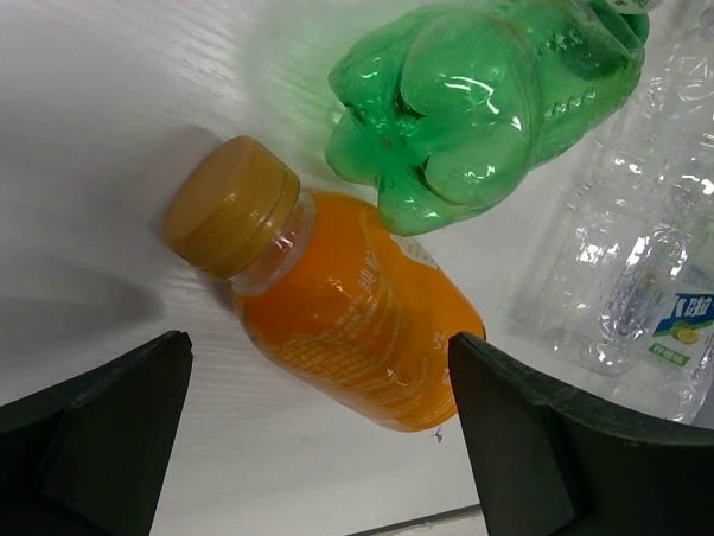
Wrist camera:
Input: Left or right of the claw is the green bottle?
Output: right
Input: tcp to the green bottle along the approach axis, how far
A rough figure will do.
Output: 3 cm
